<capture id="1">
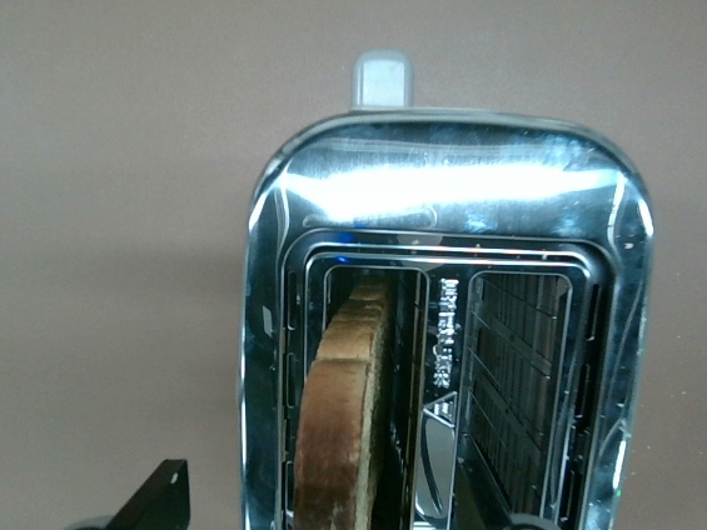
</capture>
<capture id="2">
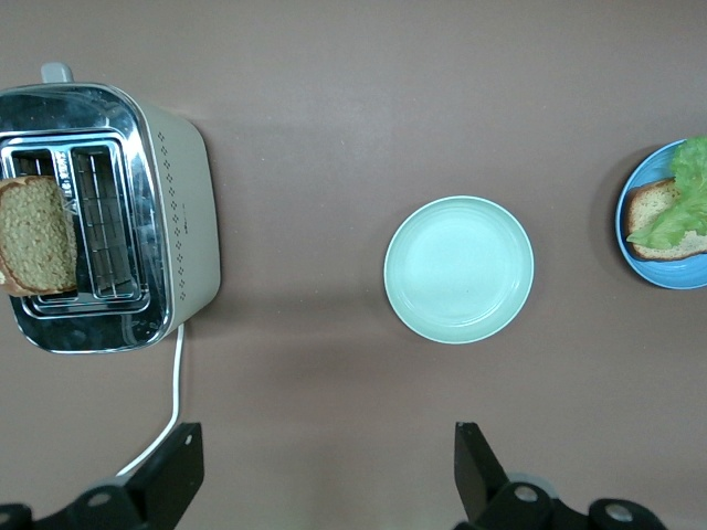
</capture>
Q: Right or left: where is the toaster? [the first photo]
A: right
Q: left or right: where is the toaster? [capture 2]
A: left
